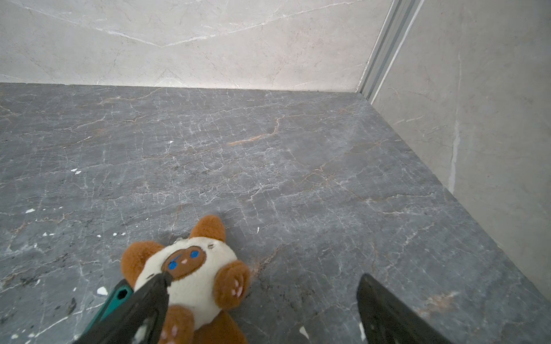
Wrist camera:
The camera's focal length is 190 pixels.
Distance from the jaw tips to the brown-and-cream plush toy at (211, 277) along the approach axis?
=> 2.5 centimeters
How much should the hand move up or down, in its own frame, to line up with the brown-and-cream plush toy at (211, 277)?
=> Down 3.1 centimeters
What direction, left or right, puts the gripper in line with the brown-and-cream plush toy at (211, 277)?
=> Left
